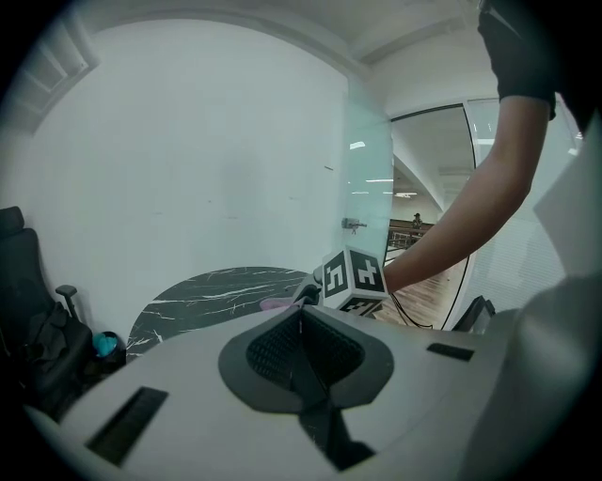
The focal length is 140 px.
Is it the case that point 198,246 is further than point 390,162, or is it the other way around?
point 390,162

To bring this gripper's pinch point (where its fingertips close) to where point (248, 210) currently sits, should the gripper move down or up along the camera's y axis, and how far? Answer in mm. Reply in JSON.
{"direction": "up", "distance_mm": 206}

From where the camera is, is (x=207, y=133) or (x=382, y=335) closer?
(x=382, y=335)

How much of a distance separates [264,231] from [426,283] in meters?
3.48

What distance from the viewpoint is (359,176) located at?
1.17 meters

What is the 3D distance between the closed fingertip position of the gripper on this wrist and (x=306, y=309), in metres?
0.01

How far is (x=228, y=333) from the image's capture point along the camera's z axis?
0.06 m

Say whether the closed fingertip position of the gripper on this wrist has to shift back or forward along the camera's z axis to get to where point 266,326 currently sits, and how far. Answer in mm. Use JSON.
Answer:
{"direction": "back", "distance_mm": 35}

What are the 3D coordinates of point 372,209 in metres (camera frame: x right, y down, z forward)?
(0.714, -0.288, 1.312)

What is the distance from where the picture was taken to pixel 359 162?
114.4cm

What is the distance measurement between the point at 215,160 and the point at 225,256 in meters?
0.53

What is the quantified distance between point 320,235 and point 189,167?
0.92 metres

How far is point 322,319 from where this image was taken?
3.30 inches

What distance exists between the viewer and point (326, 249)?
1.09m

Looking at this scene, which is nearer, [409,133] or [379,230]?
[379,230]

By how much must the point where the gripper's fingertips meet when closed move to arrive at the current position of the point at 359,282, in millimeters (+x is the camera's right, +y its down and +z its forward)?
(61, -2, 44)

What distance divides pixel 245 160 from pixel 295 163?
0.33 metres

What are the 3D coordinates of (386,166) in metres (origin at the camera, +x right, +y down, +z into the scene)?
(0.961, -0.799, 1.352)

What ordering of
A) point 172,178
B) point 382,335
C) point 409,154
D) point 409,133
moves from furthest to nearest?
point 409,154 > point 409,133 > point 172,178 > point 382,335

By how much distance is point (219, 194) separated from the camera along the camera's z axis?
67.7 cm

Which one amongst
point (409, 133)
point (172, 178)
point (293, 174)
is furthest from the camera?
point (409, 133)

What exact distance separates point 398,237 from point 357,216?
10.852ft

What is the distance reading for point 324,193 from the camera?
100.8cm

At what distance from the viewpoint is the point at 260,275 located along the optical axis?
2.287 ft

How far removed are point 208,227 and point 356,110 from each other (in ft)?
5.27

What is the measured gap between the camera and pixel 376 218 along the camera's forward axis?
4.519ft

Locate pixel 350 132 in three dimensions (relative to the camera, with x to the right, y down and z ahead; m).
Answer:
(0.441, -0.928, 1.046)
